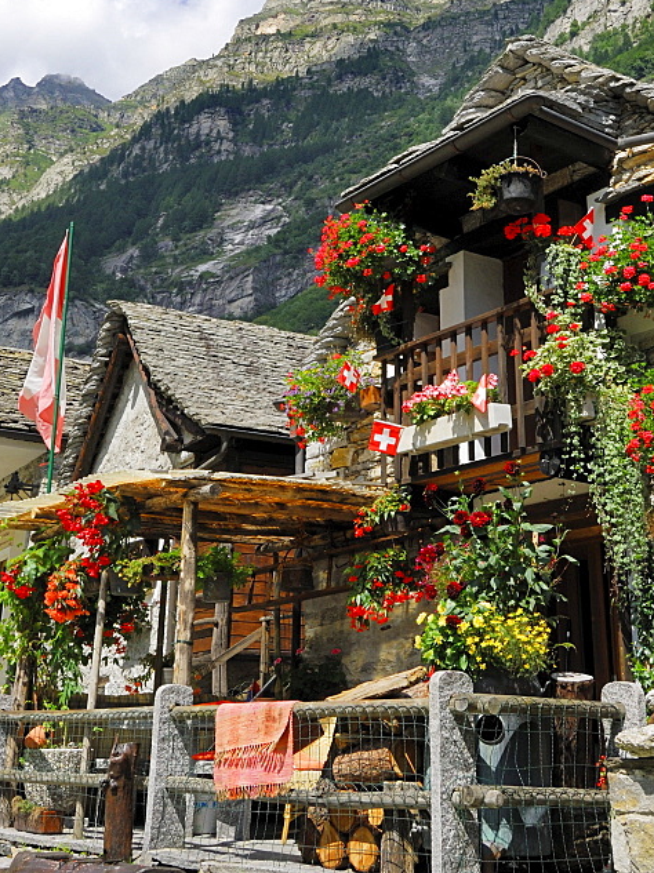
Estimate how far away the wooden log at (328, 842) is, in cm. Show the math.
Opposite edges: (331, 824), (324, 868)
True span: about 29.3 cm
Apparent span = sqrt((331 - 324)^2 + (868 - 824)^2) = 45 px
Focal length: about 1140 px
Depth = focal length * true span / apparent span = 1140 * 29.3 / 45 = 742.3 cm
